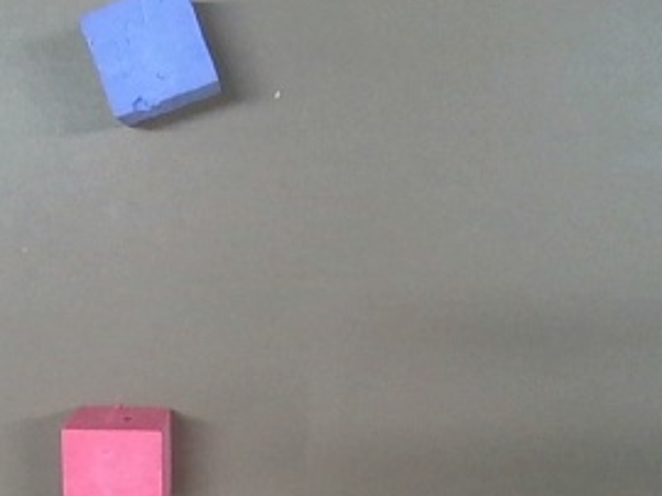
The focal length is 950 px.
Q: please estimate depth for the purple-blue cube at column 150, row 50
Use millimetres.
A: 528
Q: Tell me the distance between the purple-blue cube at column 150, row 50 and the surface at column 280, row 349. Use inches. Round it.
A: 8
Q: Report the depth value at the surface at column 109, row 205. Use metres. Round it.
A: 0.59
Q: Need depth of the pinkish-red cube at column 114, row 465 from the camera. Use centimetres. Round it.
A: 54
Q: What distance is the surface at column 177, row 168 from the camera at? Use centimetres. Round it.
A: 59
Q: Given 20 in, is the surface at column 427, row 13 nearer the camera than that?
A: no
